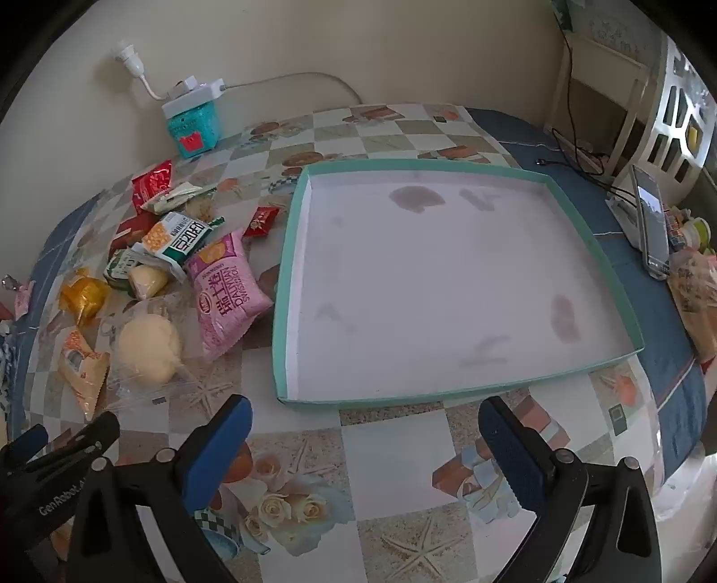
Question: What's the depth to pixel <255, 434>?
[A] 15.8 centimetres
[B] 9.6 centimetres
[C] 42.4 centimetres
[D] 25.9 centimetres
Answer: A

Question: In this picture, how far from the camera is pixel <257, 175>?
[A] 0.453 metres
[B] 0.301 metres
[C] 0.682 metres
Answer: B

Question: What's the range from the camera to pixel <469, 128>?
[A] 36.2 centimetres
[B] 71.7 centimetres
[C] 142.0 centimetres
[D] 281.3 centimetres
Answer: A

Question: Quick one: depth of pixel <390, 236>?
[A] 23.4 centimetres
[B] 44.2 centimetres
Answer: A

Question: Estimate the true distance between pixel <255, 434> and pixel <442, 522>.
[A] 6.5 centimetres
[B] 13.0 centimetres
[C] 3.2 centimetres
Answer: B

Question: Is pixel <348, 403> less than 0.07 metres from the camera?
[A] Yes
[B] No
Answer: B

